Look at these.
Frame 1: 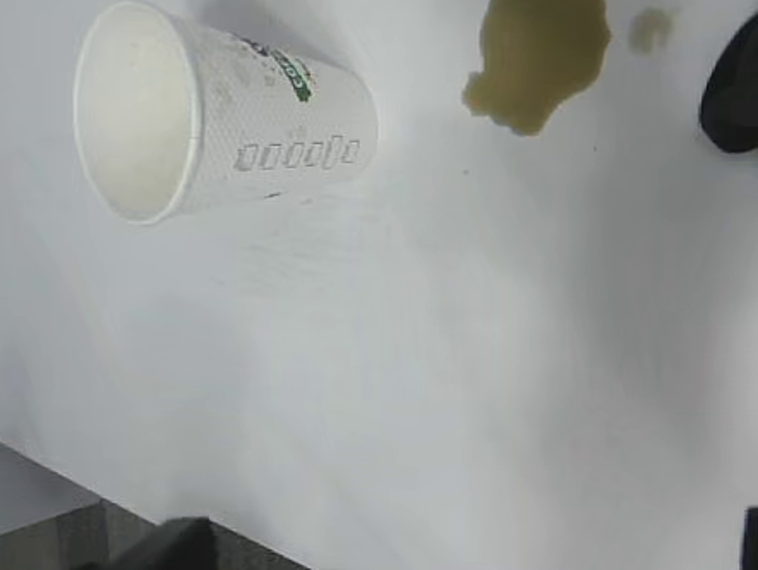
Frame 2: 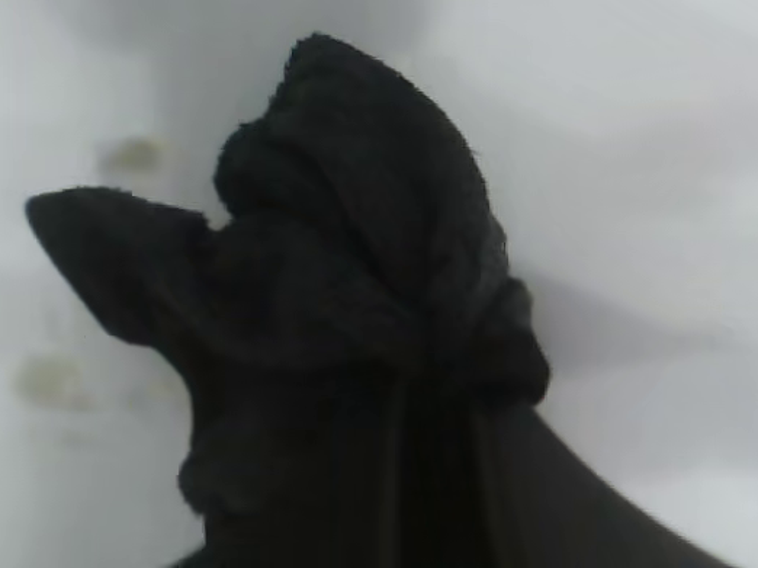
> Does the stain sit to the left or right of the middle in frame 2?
left
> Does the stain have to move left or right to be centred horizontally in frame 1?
left
